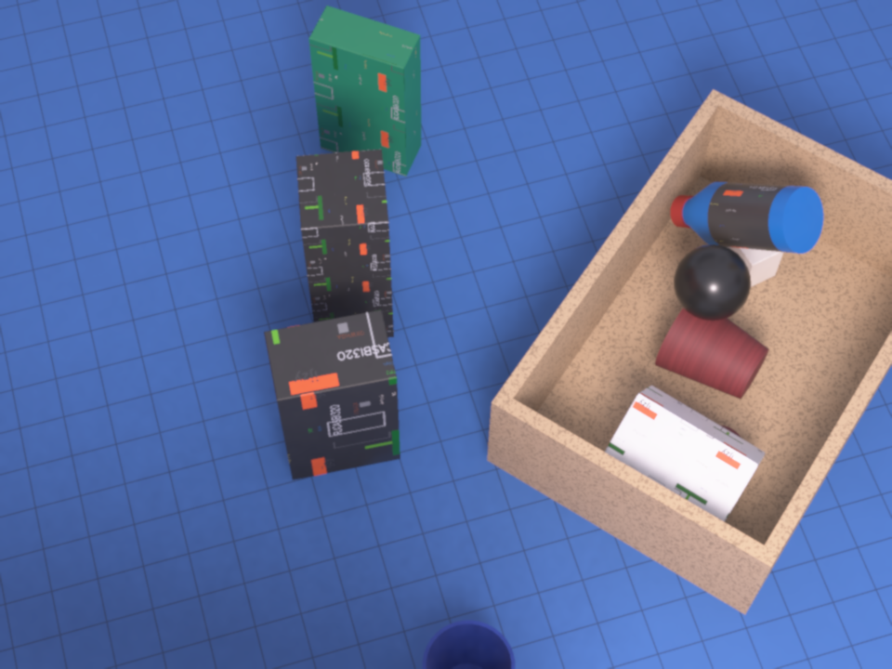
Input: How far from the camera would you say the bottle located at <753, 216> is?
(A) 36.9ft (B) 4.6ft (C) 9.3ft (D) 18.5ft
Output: (B)
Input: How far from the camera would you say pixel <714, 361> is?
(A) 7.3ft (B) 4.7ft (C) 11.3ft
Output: (B)
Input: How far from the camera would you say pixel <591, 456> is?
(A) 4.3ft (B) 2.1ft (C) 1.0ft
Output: (A)
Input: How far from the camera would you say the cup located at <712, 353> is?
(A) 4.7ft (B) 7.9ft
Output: (A)
